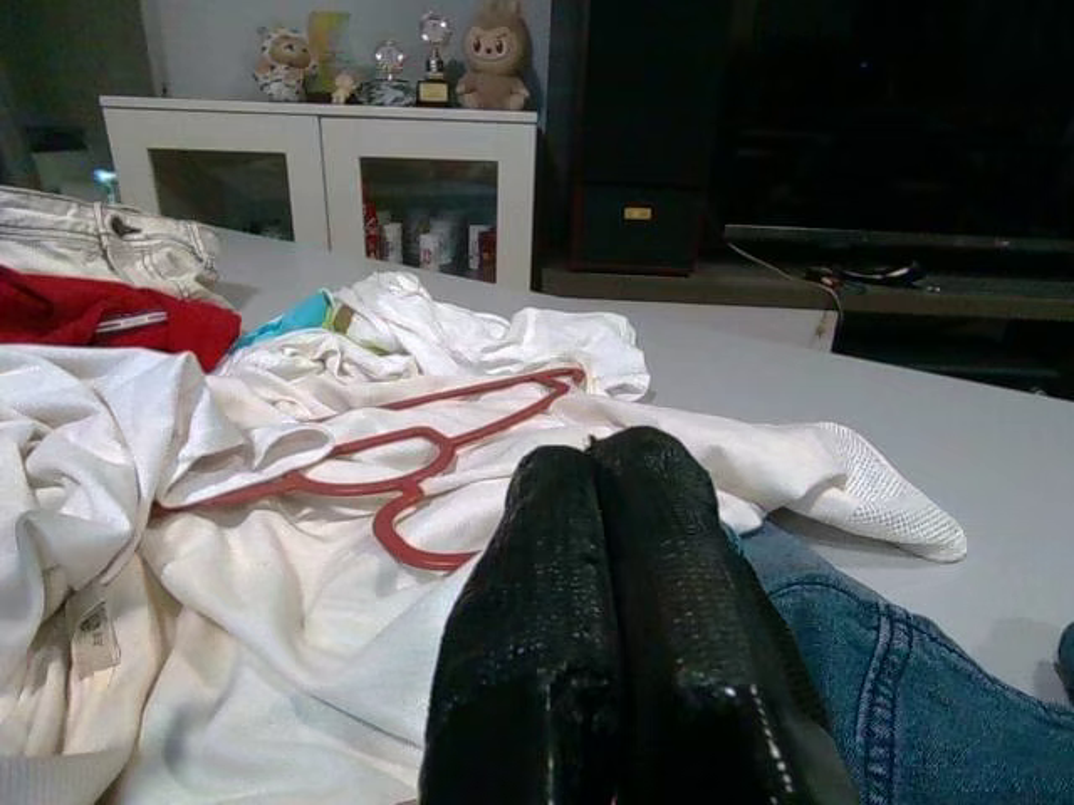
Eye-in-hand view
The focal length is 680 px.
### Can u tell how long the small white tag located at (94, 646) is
Around 2.9 cm

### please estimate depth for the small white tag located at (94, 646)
Around 23.8 cm

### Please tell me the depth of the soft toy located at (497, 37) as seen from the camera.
Around 143.8 cm

